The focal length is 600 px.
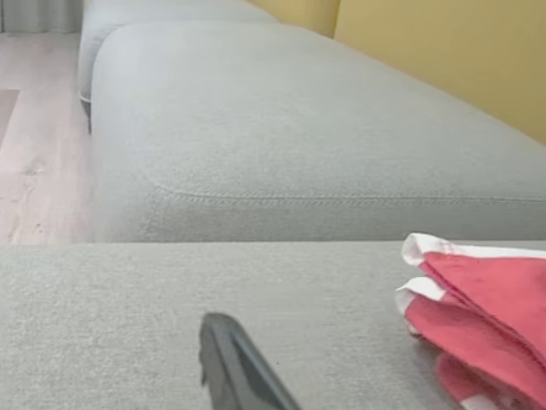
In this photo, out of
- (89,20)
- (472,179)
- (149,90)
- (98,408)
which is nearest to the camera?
(98,408)

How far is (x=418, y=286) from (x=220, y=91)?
638 mm

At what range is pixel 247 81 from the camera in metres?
0.96

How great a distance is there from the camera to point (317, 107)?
855mm

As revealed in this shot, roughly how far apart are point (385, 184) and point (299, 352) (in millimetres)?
411

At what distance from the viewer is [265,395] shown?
8.5cm

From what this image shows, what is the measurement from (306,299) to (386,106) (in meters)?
0.56

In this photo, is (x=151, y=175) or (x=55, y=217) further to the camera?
(x=55, y=217)

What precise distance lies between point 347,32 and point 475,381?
143.5 centimetres

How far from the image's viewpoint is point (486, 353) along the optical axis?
0.28 meters

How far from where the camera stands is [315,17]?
180.3cm

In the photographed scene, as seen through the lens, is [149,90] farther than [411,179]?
Yes

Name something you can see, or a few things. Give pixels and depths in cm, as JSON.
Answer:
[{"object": "cushion", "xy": [80, 281], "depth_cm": 36.9}]

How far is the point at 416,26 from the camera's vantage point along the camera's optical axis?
1.35 m

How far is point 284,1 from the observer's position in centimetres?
201.7

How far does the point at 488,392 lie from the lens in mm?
314

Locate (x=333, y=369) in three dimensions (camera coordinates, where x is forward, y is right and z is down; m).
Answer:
(0.316, 0.030, 0.083)

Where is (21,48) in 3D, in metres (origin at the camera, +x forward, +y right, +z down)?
(3.000, -1.266, -0.830)
